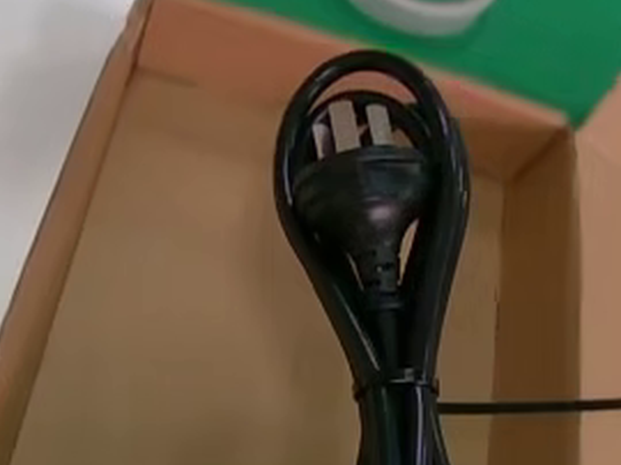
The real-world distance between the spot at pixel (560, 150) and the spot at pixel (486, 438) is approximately 121 mm.
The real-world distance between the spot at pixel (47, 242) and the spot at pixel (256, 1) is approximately 164 mm.
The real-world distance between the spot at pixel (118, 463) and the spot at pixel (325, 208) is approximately 182 mm.
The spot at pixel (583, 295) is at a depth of 333 mm.
